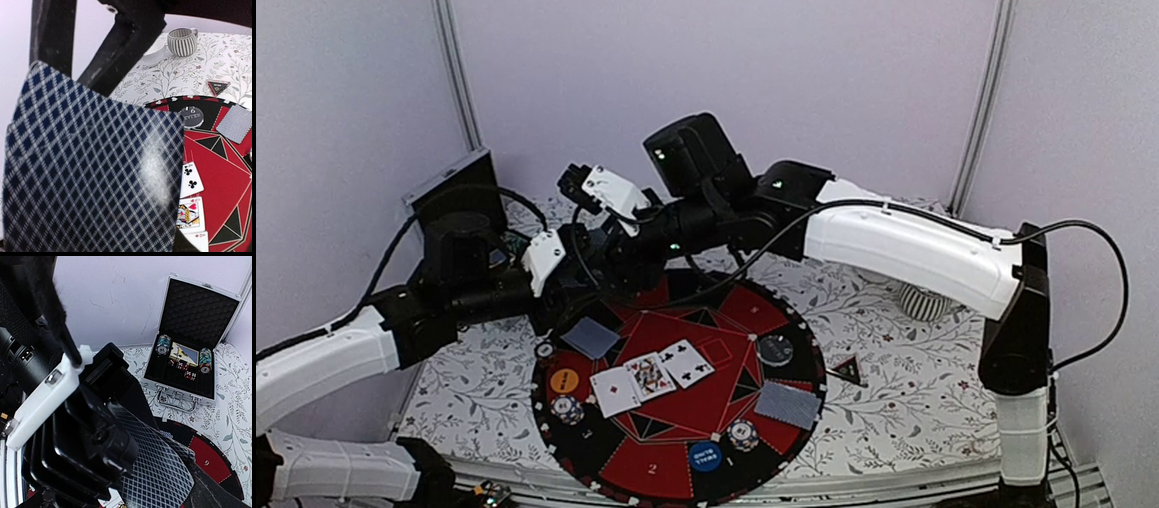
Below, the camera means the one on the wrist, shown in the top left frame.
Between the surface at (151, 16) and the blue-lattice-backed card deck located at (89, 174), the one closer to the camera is the blue-lattice-backed card deck located at (89, 174).
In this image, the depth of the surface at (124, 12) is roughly 6.6 centimeters.
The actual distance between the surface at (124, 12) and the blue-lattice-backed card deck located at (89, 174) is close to 6.6 centimeters.
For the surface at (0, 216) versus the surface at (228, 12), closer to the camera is the surface at (228, 12).
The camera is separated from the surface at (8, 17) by 39.9 centimeters.
